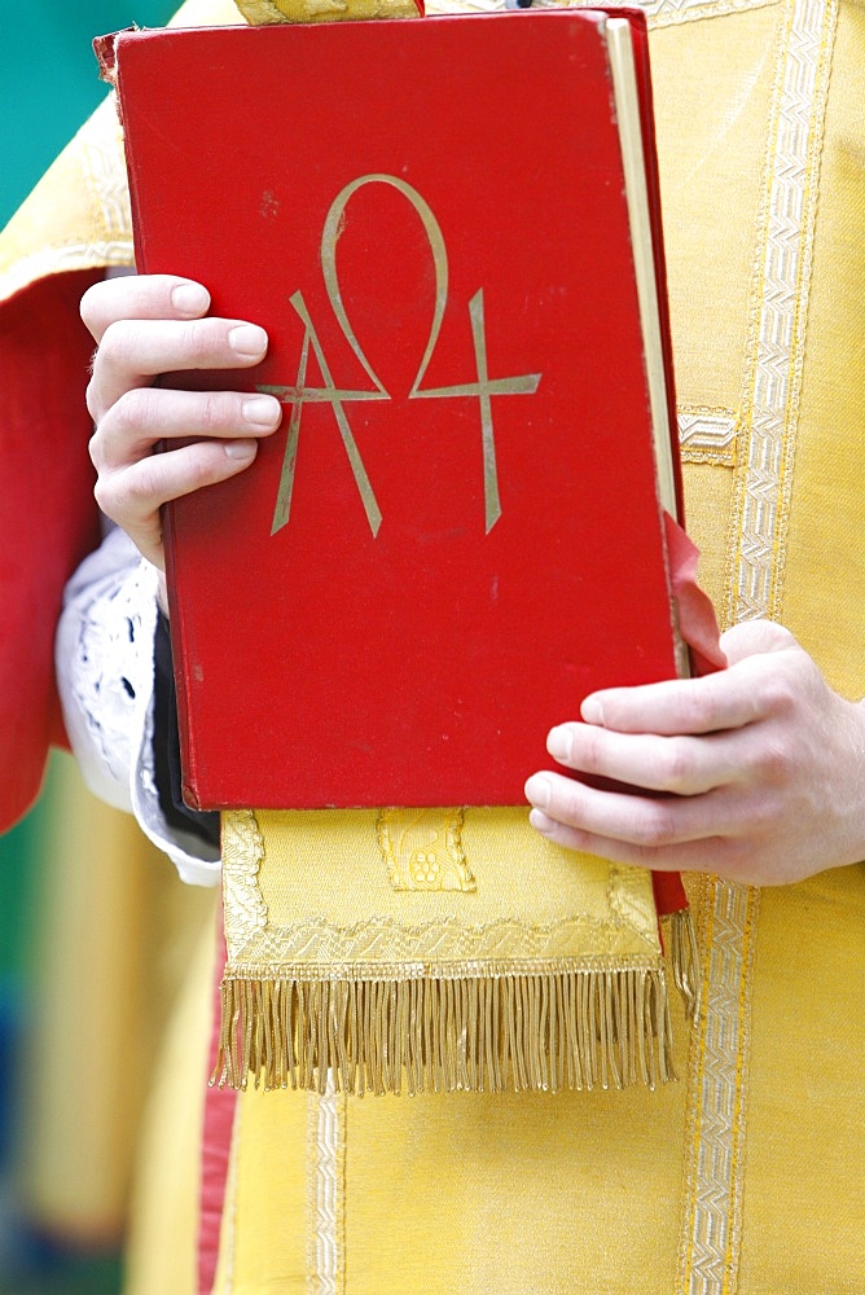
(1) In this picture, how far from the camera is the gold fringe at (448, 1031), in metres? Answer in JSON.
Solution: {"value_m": 0.842}
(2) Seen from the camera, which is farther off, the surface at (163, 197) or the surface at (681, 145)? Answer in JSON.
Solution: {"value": "surface at (681, 145)"}
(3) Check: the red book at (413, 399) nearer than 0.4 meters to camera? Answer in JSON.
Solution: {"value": false}
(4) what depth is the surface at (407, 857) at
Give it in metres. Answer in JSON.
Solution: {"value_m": 0.850}
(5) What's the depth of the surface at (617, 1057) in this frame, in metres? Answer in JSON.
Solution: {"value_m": 0.837}
